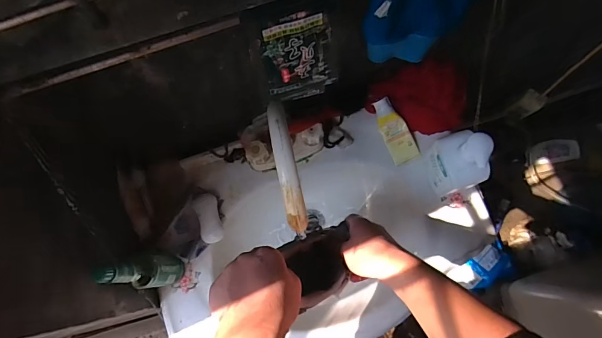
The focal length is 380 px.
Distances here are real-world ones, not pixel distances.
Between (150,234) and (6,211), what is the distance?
0.951ft

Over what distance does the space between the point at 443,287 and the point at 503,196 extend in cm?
111.1

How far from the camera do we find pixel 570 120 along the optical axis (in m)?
1.292

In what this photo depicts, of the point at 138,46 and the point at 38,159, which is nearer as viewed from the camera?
the point at 138,46

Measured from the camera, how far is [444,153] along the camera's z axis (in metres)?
0.557

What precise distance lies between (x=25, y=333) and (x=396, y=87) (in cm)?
61.0

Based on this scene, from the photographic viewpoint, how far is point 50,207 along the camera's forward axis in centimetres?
43.1

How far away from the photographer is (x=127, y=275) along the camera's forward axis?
47.3cm

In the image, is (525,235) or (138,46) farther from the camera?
(525,235)

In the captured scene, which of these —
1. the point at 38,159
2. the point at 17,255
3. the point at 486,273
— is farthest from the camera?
the point at 486,273

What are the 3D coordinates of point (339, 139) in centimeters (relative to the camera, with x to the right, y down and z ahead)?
(6.9, -5.2, 67.8)

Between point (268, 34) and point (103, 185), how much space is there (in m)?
0.375

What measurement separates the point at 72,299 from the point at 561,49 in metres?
0.944

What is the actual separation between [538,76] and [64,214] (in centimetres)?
94.7

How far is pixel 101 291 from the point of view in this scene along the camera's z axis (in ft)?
1.622

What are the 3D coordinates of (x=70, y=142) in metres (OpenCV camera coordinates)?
(-0.295, -0.033, 0.486)

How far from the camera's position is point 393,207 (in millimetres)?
704

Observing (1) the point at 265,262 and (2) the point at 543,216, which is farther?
(2) the point at 543,216

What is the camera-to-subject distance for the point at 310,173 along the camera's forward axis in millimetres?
765

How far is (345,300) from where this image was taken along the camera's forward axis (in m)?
0.674

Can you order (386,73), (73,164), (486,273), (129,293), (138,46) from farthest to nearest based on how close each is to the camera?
(486,273) → (386,73) → (129,293) → (73,164) → (138,46)

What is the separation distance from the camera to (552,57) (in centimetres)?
79.8

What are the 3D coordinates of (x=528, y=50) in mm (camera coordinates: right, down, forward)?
(477, -247, 805)
